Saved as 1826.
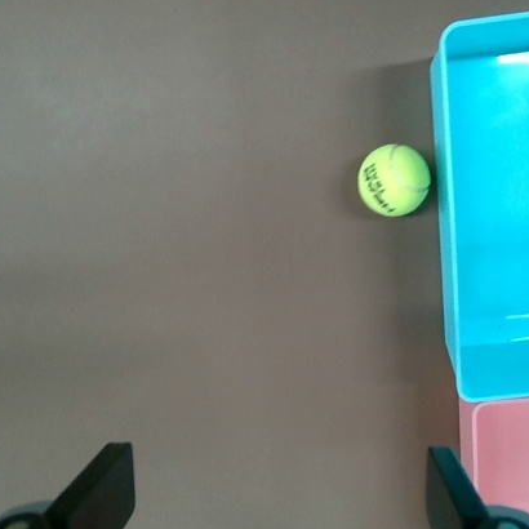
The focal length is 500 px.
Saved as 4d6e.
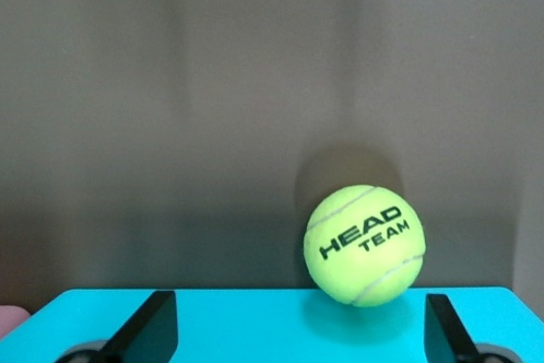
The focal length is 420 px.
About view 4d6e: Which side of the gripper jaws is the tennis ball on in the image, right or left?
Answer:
right
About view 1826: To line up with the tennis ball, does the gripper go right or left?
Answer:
right
